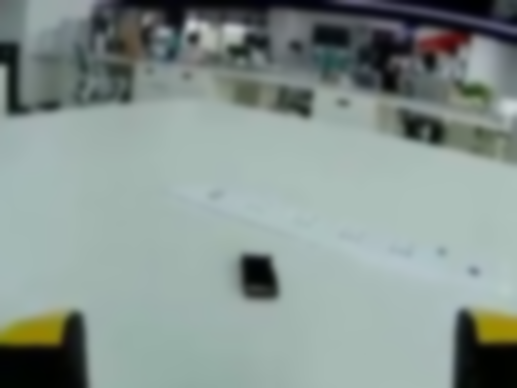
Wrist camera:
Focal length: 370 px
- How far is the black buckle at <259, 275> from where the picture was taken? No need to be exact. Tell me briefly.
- From the lens, the black buckle at <259, 275> is about 22 cm away.
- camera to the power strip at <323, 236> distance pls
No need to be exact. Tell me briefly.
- The range from the camera to the power strip at <323, 236> is 29 cm.
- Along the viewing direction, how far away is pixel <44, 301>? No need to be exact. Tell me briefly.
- In camera coordinates, pixel <44, 301> has a depth of 17 cm.
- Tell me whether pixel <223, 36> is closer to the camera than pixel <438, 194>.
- no
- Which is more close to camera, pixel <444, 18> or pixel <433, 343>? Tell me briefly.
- Pixel <444, 18> and pixel <433, 343> differ in depth, and the closer of them is pixel <433, 343>.
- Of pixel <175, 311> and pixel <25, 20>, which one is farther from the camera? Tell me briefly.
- For pixel <25, 20> versus pixel <175, 311>, the deeper object is pixel <25, 20>.
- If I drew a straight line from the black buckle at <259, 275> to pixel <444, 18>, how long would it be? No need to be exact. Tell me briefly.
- distance from the black buckle at <259, 275> to pixel <444, 18> is roughly 520 cm
